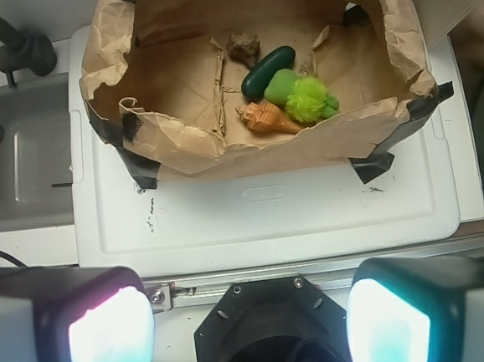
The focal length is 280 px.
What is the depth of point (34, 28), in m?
0.302
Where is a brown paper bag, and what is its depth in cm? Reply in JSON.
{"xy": [161, 82], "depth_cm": 30.3}
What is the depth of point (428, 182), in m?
0.289
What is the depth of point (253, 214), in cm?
29.0
